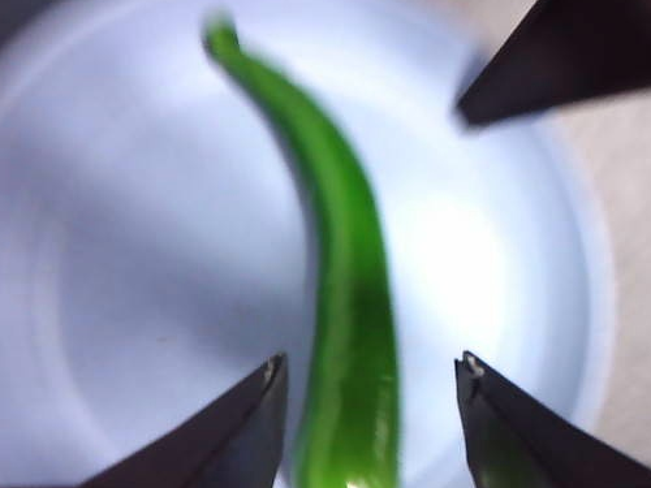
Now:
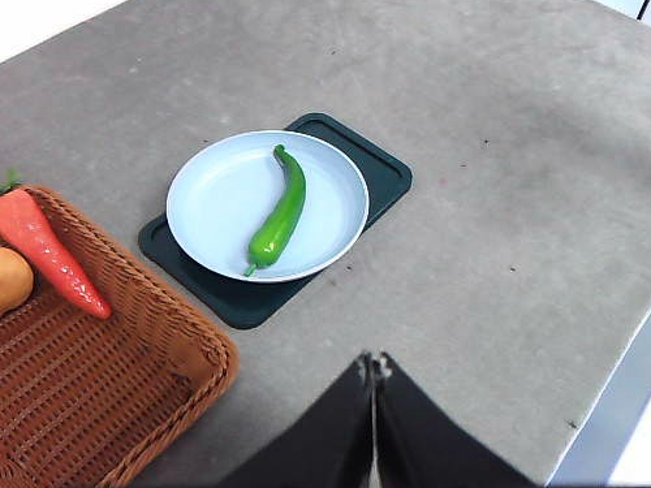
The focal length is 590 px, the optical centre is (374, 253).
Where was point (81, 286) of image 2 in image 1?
out of view
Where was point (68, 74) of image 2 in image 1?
out of view
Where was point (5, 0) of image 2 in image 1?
out of view
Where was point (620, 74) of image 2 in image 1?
out of view
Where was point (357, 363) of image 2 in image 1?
on the gripper
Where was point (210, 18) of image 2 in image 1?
out of view
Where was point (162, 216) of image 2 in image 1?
out of view
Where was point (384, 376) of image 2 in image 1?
on the gripper
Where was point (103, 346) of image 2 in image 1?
out of view
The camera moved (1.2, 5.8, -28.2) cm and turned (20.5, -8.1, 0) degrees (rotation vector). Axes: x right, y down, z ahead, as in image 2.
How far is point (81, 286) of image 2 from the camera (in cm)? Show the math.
Same point in image 1: out of view, so can't triangulate
Estimated depth ≈ 51.4 cm
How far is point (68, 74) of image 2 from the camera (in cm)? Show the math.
Same point in image 1: out of view, so can't triangulate
Estimated depth ≈ 73.2 cm
